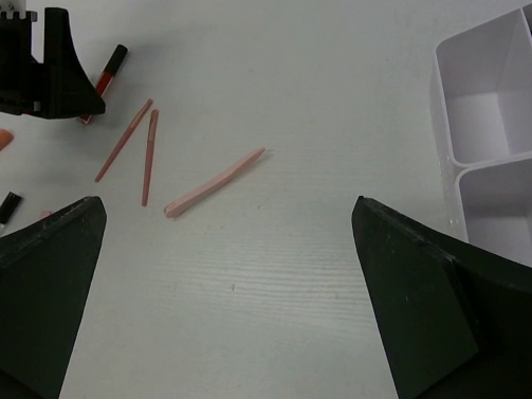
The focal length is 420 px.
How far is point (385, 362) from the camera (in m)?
0.270
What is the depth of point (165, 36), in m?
0.483
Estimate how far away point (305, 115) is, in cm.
37.0
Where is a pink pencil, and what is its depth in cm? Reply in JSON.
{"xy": [179, 206], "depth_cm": 37.2}
